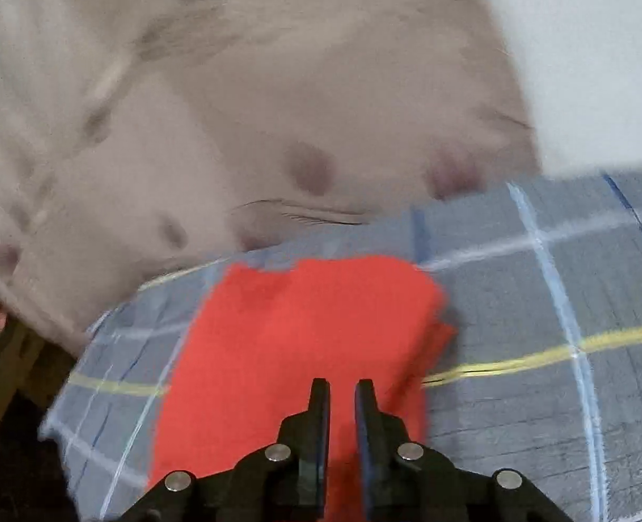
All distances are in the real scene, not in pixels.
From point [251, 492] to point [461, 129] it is 319 mm.
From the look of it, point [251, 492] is 59 mm from the camera.
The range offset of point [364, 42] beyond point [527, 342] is 69 mm.
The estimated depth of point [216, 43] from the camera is 242 mm.
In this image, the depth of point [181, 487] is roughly 57 mm.
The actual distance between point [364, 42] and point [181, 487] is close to 314 mm.
